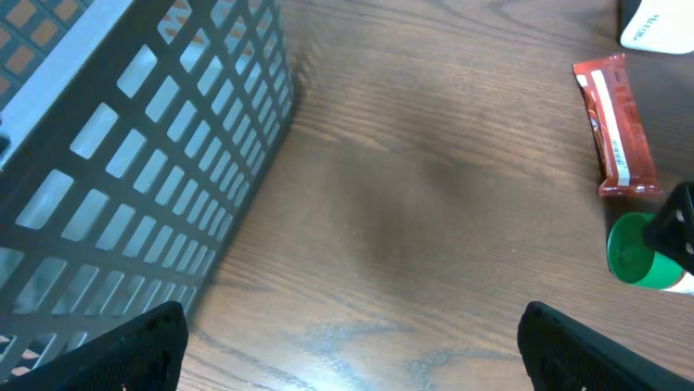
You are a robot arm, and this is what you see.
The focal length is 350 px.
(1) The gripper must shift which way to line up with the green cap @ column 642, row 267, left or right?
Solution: right
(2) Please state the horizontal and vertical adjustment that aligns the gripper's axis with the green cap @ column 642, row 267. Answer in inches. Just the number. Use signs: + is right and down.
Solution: [9.7, 4.3]
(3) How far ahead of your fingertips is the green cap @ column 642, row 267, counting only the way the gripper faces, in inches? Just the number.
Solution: 6.5
